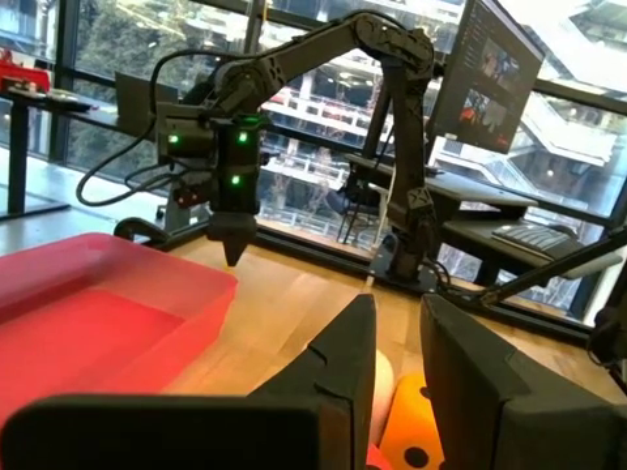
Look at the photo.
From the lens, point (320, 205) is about 279 cm away.
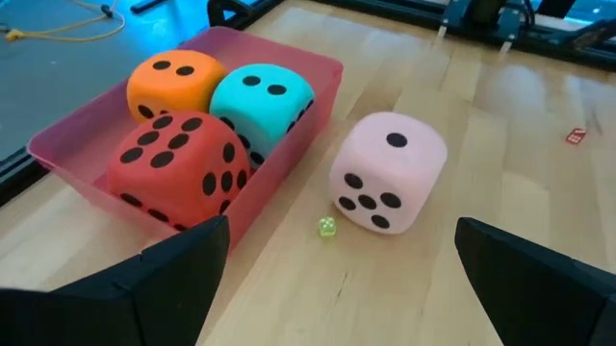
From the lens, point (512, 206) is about 31 cm away.
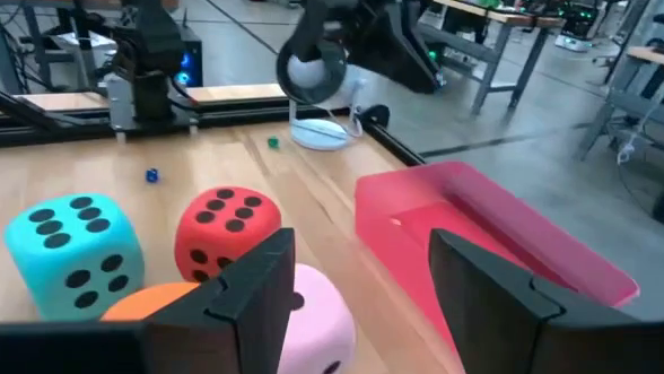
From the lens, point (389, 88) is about 352 cm away.
